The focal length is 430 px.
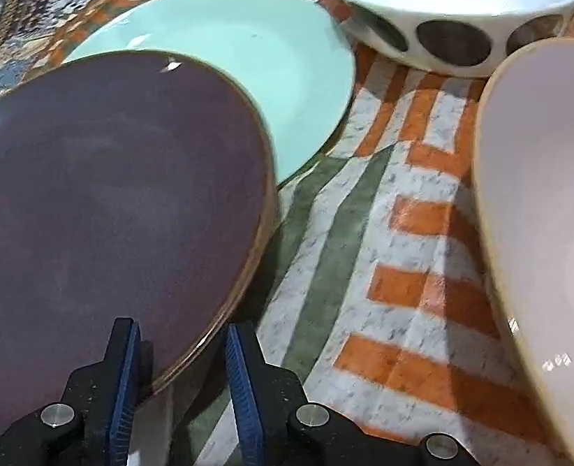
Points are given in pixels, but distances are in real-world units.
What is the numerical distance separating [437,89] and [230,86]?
9.1cm

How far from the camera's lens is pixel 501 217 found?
0.101 meters

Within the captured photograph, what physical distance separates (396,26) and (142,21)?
0.173m

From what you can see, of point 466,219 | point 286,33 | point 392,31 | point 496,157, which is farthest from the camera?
point 286,33

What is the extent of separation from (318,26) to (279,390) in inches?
7.70

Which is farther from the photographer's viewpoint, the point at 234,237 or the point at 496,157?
the point at 234,237

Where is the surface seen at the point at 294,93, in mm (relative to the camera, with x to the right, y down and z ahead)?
(6, -68, 206)

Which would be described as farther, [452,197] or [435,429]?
[452,197]

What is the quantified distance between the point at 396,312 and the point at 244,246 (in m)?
0.053

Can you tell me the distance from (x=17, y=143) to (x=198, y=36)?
0.131 metres

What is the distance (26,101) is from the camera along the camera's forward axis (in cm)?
18.5

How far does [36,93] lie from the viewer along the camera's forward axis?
186 mm

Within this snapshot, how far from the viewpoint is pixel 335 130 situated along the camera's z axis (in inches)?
7.63

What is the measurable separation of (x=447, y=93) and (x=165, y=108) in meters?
0.123

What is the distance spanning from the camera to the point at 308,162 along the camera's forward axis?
0.181m

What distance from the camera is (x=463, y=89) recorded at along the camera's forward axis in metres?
0.175

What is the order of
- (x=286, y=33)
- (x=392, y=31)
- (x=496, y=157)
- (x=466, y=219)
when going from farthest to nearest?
(x=286, y=33), (x=392, y=31), (x=466, y=219), (x=496, y=157)

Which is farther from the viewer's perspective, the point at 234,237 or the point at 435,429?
the point at 234,237

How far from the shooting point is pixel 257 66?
0.226 metres

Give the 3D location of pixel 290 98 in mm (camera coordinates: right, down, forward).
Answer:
(4, -65, 205)

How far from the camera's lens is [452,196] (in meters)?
0.139

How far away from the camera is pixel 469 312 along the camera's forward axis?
124 mm

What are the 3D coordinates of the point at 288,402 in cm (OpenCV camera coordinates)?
(0.1, 3.5, 8.6)
